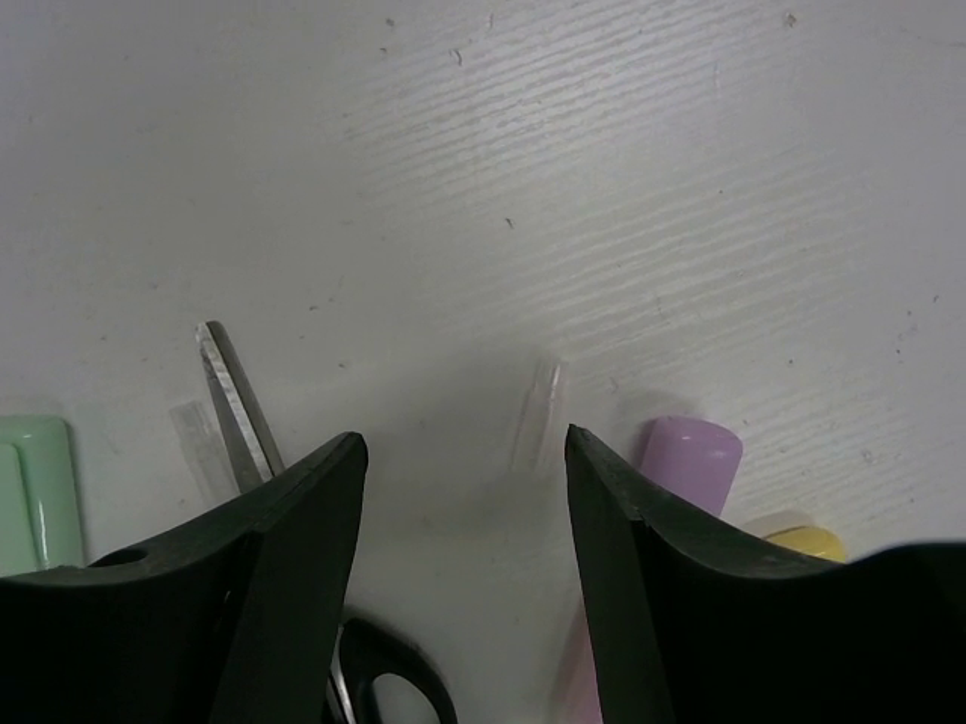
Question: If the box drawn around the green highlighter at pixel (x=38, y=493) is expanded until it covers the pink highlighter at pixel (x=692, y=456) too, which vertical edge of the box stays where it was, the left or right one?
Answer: Left.

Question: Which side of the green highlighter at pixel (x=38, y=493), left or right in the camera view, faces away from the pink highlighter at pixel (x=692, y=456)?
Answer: Left.

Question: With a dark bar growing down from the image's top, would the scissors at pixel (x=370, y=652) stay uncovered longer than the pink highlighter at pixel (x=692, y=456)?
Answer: Yes.

